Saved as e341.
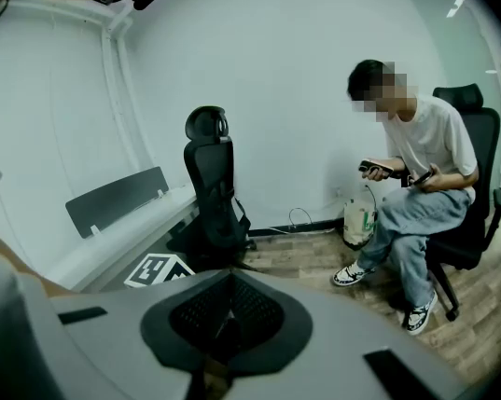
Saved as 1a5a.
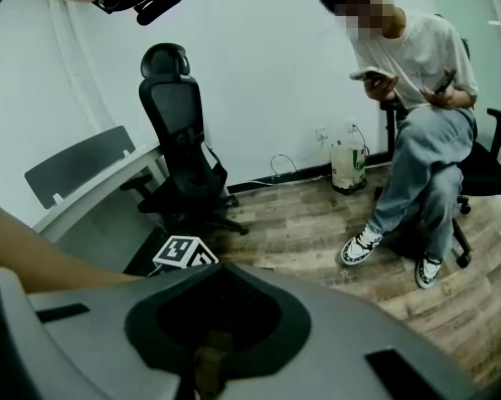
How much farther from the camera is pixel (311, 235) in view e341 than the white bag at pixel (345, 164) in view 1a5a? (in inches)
13.6
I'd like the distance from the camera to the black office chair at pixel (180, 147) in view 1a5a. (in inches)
27.2
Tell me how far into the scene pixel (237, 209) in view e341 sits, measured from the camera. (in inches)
35.6
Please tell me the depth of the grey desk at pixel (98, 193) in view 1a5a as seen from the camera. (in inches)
13.0
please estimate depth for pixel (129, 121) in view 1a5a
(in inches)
37.6
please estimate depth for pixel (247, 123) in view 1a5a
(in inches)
42.8
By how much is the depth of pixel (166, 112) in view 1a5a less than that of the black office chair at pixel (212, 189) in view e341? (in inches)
9.8
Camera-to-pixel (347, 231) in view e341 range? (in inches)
40.4
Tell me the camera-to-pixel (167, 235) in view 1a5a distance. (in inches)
47.8
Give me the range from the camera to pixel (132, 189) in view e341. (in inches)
32.8
